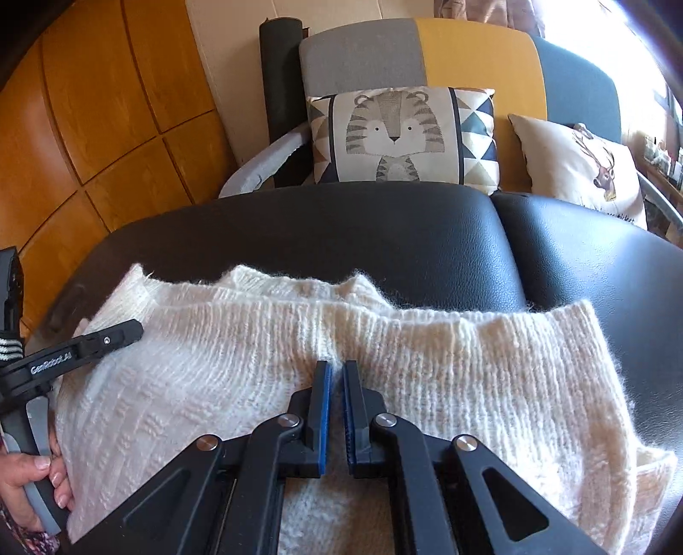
The bench at pixel (384, 239) is it farther from camera than pixel (521, 126)? Answer yes or no. Answer: No.
Which is closer to where the photo was taken from, the tiger cushion at pixel (401, 132) or the sweater at pixel (470, 376)? Answer in a sentence. Answer: It's the sweater.
Give the range difference of pixel (201, 368) relative to pixel (347, 505). Measure in centimeters. Tell me briefly. Answer: Around 6.1cm deeper.
Pixel (480, 376) vs pixel (233, 126): is the first one nearer the camera? Answer yes or no. Answer: Yes.
At what distance from the camera does pixel (500, 436) appear? Measure in centimeters. Answer in a sentence. Answer: It's about 7.6cm away.
How much distance lies between the sweater at pixel (470, 376) and pixel (500, 436), point to point? Measure in centimeters. Tell me briefly. Answer: Straight line: 3.0cm.
Could you estimate how far pixel (497, 150) is from the camera? Measure in centimeters. Tell me briefly. Answer: Approximately 51.6cm.
